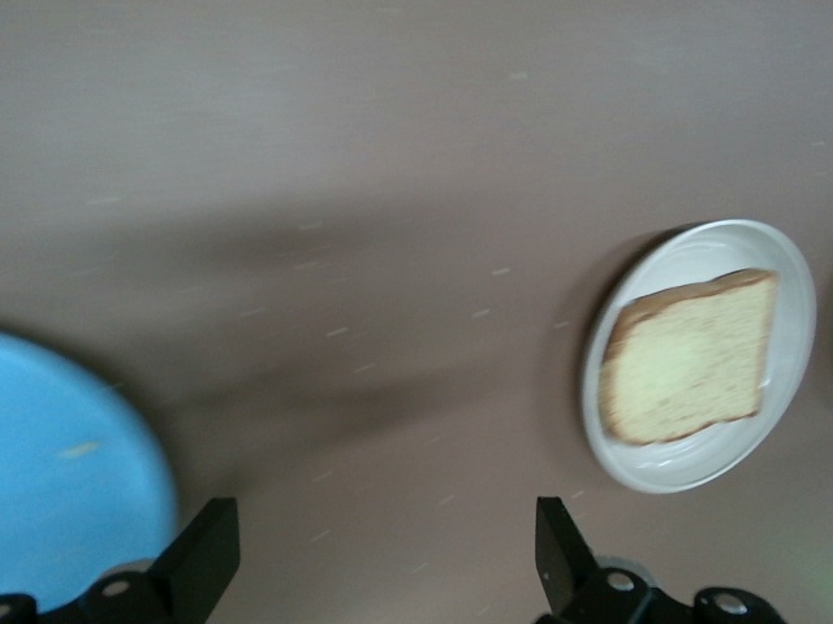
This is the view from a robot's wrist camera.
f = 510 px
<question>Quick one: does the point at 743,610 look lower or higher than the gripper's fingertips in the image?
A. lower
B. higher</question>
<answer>A</answer>
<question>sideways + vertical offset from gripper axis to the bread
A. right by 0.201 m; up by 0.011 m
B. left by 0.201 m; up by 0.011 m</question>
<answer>A</answer>
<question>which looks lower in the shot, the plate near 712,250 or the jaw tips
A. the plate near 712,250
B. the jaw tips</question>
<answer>B</answer>
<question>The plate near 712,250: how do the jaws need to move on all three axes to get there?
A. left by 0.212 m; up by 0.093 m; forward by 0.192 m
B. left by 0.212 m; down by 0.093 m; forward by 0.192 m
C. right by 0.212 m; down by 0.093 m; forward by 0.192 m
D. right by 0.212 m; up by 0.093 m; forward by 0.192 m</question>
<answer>D</answer>
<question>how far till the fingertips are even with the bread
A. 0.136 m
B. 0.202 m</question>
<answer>B</answer>
